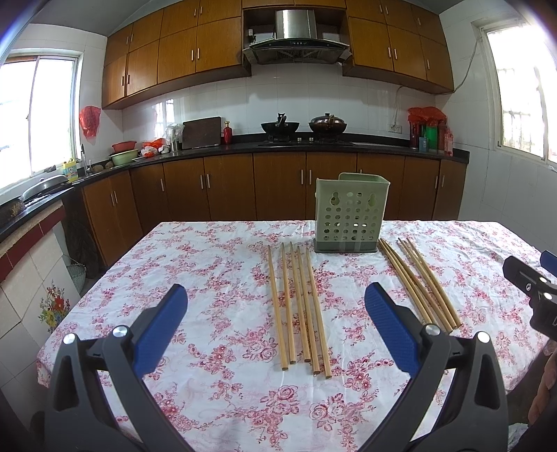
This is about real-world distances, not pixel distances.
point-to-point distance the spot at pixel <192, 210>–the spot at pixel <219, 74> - 124 cm
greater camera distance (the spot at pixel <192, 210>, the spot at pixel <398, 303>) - the spot at pixel <192, 210>
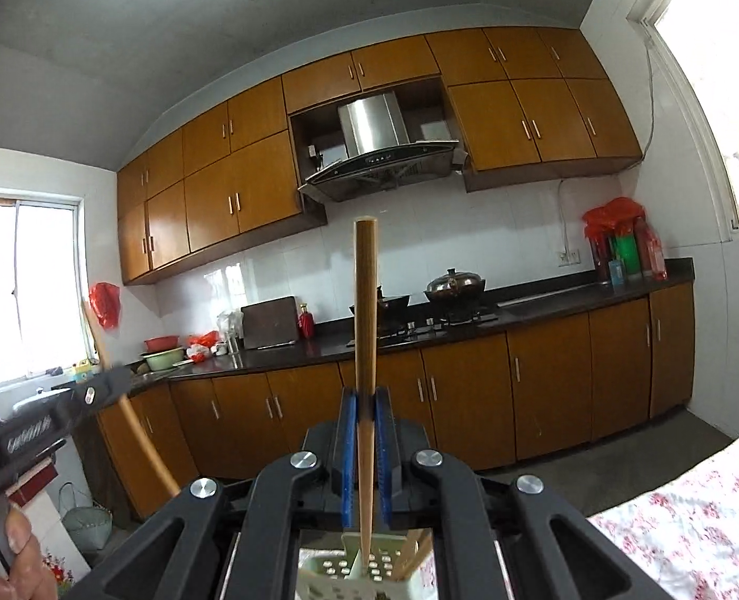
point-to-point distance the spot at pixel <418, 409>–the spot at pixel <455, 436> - 22 cm
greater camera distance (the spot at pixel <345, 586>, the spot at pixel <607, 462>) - the spot at pixel <607, 462>
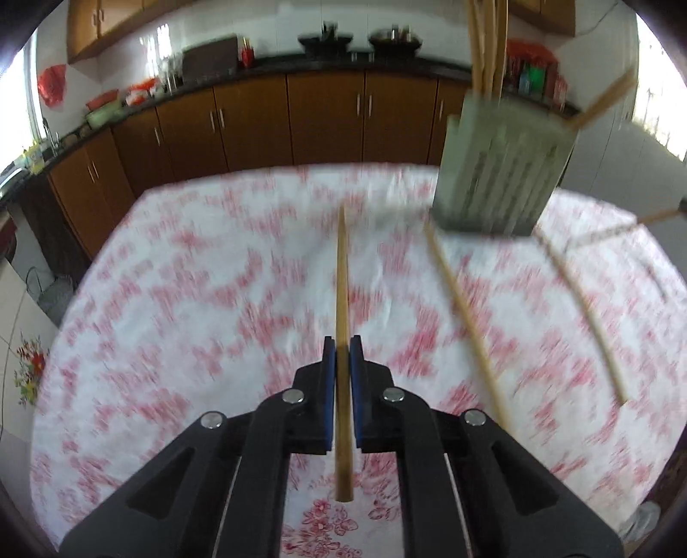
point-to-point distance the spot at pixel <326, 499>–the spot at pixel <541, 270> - 28 cm
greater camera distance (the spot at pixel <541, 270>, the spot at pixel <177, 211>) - the spot at pixel <177, 211>
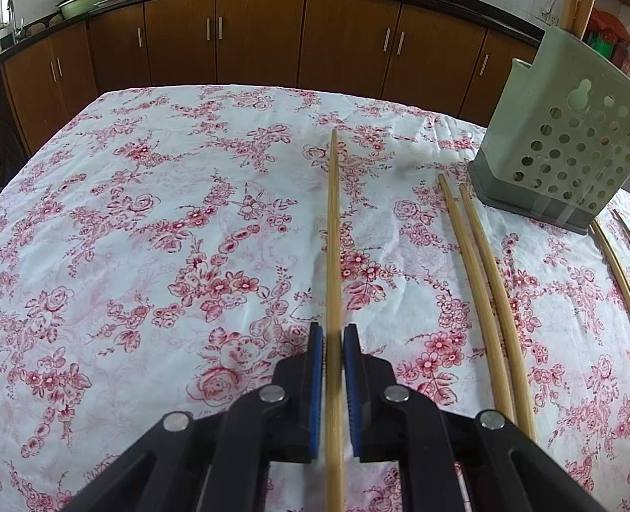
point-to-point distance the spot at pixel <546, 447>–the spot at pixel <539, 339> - 6 cm
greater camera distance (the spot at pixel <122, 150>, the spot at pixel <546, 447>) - the spot at pixel <122, 150>
